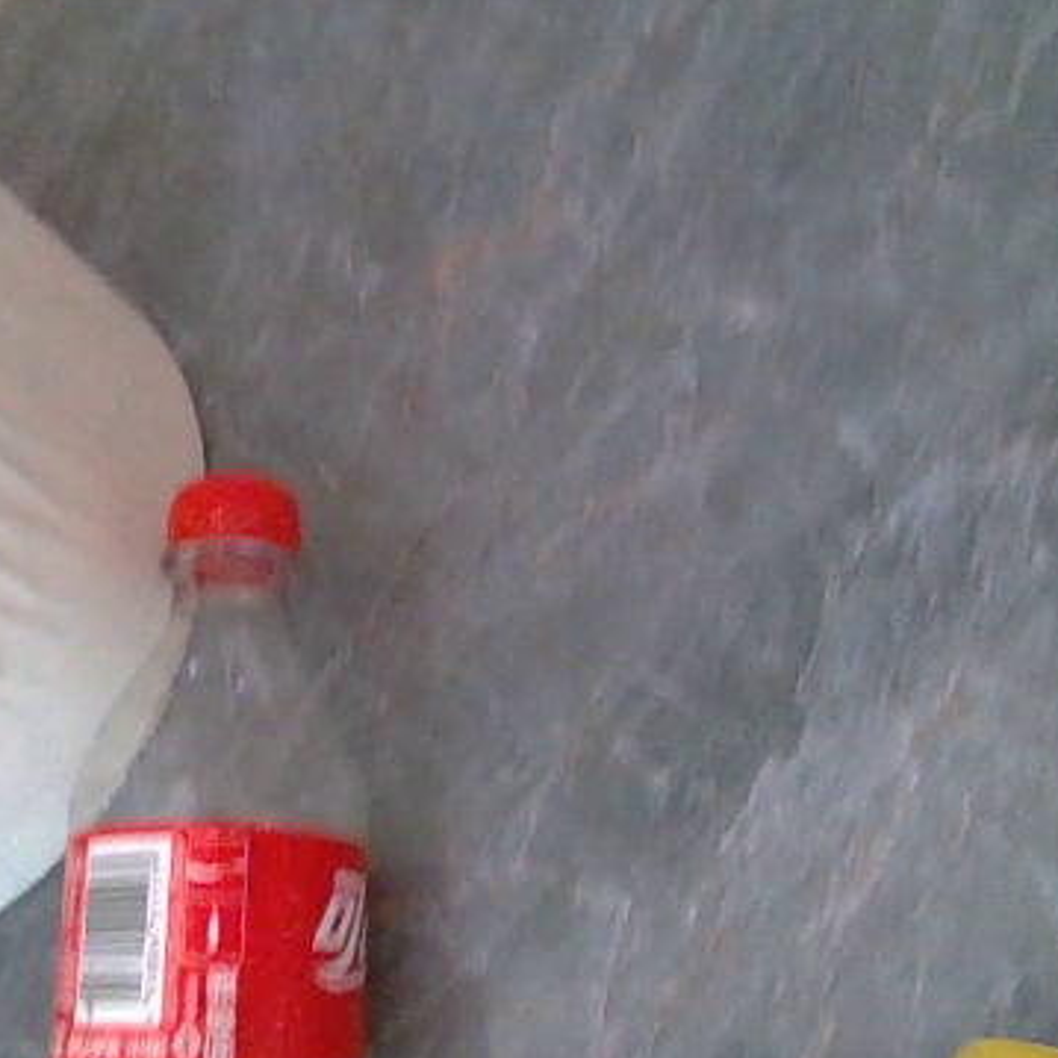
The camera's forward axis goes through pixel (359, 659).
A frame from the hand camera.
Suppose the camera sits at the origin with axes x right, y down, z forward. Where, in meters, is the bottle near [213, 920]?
(-0.026, 0.046, 0.205)
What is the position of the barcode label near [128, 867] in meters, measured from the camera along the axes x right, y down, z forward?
(-0.042, 0.038, 0.211)
